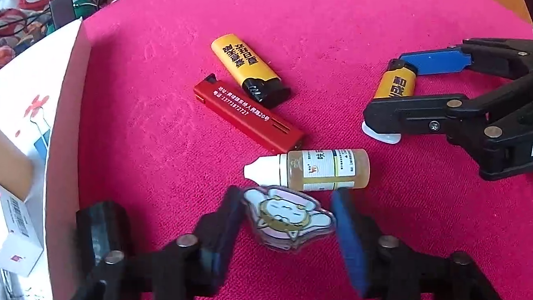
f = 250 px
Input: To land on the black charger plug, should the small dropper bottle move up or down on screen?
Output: Down
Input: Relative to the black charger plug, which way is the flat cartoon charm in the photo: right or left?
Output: Right
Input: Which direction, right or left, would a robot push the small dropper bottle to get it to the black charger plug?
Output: Left
